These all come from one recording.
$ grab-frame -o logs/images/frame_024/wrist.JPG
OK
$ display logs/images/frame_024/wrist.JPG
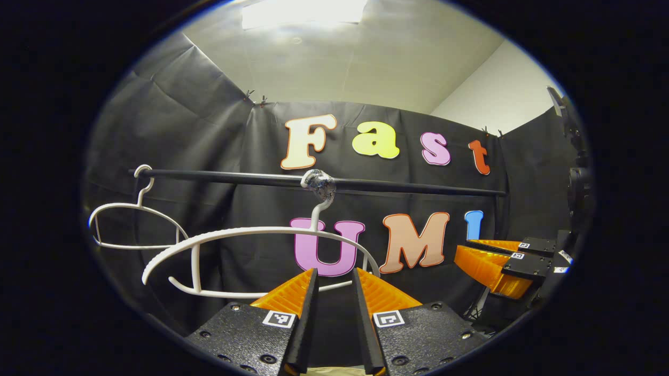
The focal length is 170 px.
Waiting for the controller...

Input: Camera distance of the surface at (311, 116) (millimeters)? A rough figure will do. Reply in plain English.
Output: The distance between the lens and the surface at (311, 116) is 931 millimeters.
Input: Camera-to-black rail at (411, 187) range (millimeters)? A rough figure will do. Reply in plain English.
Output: The range from the camera to the black rail at (411, 187) is 245 millimeters.
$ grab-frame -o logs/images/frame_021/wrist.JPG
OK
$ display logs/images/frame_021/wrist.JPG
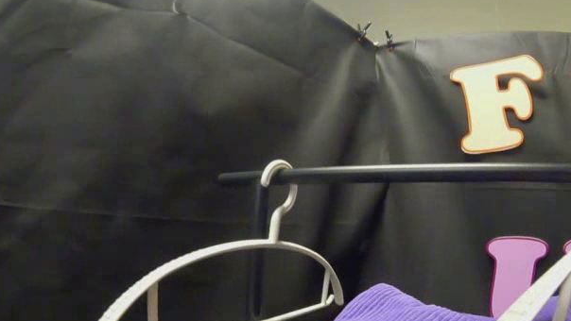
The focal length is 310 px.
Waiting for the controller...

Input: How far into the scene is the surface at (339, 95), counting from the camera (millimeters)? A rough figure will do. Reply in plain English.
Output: The distance from the camera to the surface at (339, 95) is 847 millimeters.
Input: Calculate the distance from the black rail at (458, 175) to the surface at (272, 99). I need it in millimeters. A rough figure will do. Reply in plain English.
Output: distance from the black rail at (458, 175) to the surface at (272, 99) is roughly 472 millimeters
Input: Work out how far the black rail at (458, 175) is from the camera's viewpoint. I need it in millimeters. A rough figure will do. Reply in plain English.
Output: From the look of it, the black rail at (458, 175) is 223 millimeters from the camera.
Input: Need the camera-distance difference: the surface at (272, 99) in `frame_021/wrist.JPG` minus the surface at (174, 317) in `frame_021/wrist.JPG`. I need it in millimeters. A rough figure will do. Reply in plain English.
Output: The surface at (272, 99) in `frame_021/wrist.JPG` is farther from the camera than the surface at (174, 317) in `frame_021/wrist.JPG` by 249 millimeters.
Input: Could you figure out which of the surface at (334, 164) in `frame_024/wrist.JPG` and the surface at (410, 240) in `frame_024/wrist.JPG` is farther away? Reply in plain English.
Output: In terms of distance to the camera, between the surface at (334, 164) in `frame_024/wrist.JPG` and the surface at (410, 240) in `frame_024/wrist.JPG` the larger belongs to the surface at (334, 164) in `frame_024/wrist.JPG`.
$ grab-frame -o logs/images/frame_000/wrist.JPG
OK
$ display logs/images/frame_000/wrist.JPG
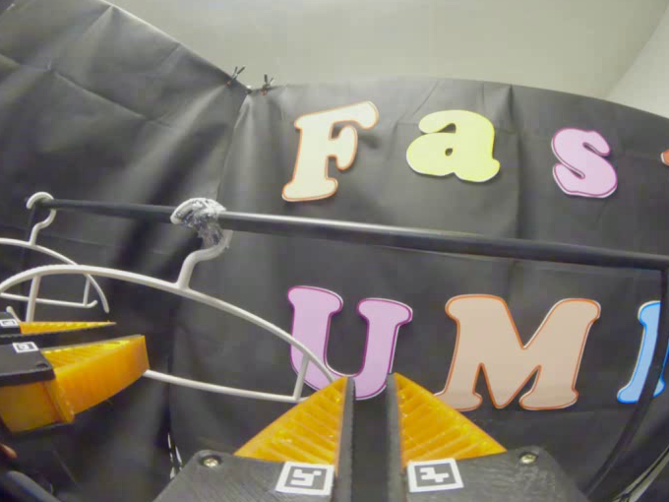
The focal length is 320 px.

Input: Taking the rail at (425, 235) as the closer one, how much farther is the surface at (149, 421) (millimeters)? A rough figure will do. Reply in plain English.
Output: The depth of the surface at (149, 421) exceeds that of the rail at (425, 235) by 380 millimeters.
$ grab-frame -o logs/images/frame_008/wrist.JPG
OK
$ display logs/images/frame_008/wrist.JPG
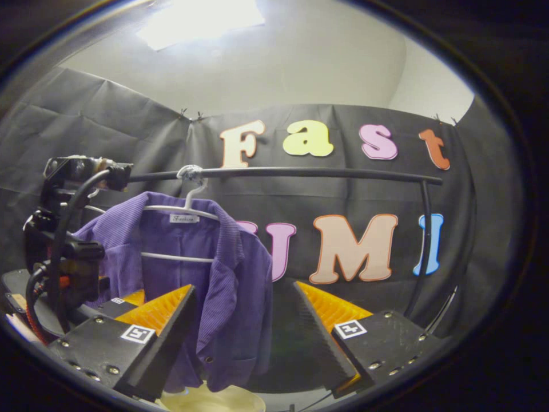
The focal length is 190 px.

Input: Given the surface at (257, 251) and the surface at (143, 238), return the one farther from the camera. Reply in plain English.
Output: Between the surface at (257, 251) and the surface at (143, 238), the greater distance from the camera belongs to the surface at (257, 251).
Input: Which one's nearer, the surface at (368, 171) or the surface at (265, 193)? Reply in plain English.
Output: From the camera's viewpoint, the closer of the surface at (368, 171) and the surface at (265, 193) is the surface at (368, 171).
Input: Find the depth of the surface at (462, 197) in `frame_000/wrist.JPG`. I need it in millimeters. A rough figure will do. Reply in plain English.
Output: The surface at (462, 197) in `frame_000/wrist.JPG` appears at a camera distance of 654 millimeters.
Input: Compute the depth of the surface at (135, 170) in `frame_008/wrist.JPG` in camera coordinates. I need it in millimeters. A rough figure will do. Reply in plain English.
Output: From the look of it, the surface at (135, 170) in `frame_008/wrist.JPG` is 621 millimeters from the camera.
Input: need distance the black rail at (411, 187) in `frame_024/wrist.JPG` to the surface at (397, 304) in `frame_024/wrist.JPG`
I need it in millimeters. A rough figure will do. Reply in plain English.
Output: The direct distance between the black rail at (411, 187) in `frame_024/wrist.JPG` and the surface at (397, 304) in `frame_024/wrist.JPG` works out to 206 millimeters.
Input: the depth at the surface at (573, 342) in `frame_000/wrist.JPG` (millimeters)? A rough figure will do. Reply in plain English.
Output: Seen from the camera, the surface at (573, 342) in `frame_000/wrist.JPG` lies at a depth of 479 millimeters.
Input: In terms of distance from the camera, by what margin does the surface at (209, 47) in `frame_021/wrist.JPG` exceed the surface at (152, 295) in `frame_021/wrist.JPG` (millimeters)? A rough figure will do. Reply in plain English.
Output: Compared with the surface at (152, 295) in `frame_021/wrist.JPG`, the surface at (209, 47) in `frame_021/wrist.JPG` is farther from the lens by 362 millimeters.
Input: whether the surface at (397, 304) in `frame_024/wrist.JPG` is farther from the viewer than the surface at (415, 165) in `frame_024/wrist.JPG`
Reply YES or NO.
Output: NO
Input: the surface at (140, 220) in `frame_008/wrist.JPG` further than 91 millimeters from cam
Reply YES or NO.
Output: YES
